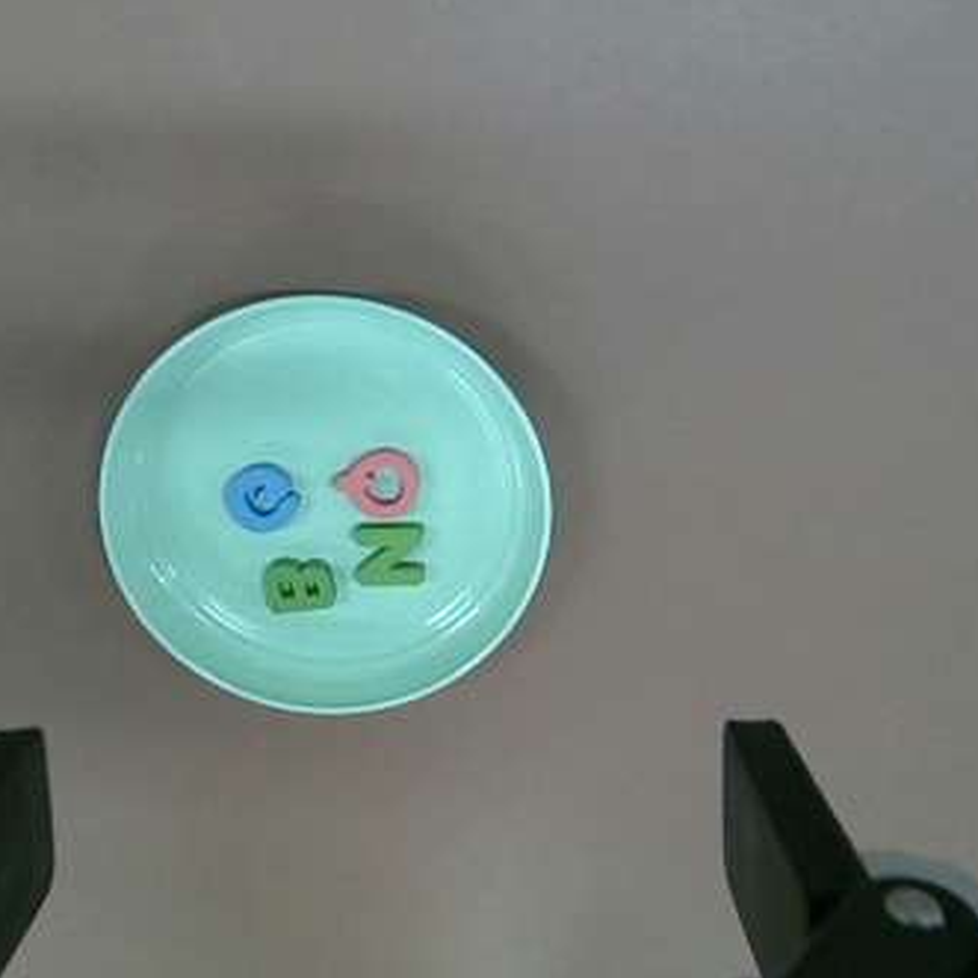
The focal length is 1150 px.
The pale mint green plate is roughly 19.8 cm across.
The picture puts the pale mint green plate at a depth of 53.0 cm.
